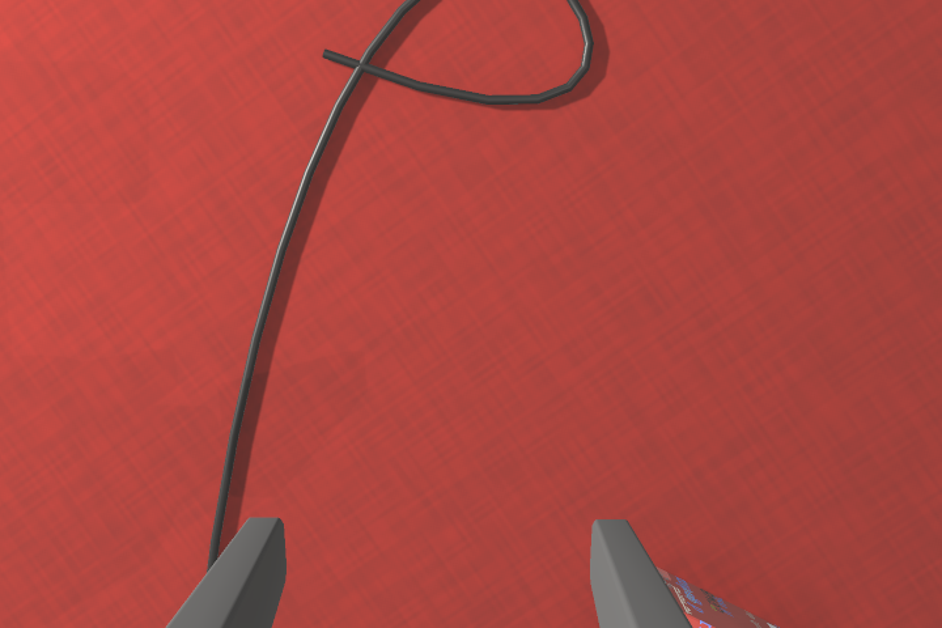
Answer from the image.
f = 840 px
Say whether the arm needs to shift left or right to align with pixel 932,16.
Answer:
right
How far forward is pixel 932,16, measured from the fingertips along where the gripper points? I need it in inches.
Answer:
10.0 in
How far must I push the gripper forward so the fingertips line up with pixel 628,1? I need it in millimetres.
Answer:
261 mm
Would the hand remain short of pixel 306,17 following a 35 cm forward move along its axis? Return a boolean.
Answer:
false
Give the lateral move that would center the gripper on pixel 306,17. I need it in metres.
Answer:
0.069 m left
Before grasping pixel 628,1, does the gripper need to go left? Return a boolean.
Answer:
false
